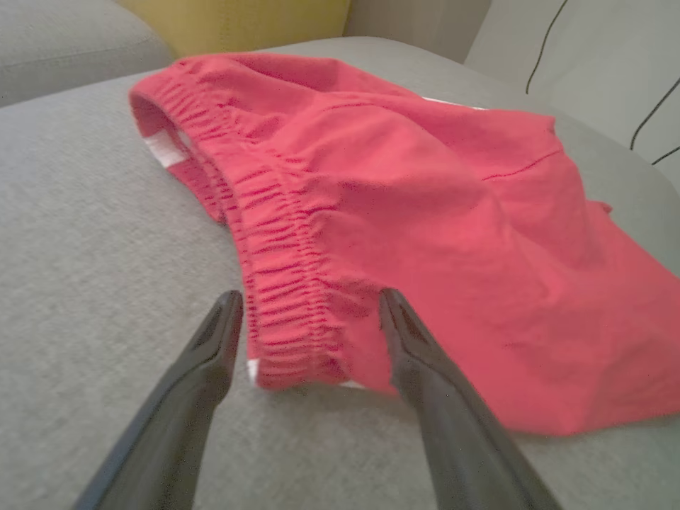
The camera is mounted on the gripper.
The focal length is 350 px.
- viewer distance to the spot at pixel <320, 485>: 10 cm
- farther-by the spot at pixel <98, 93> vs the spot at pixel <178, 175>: 6 cm
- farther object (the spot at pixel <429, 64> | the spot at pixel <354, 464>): the spot at pixel <429, 64>
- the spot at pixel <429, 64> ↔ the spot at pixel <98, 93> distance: 39 cm
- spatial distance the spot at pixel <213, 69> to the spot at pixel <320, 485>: 16 cm
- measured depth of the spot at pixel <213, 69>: 14 cm
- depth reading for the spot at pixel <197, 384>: 7 cm
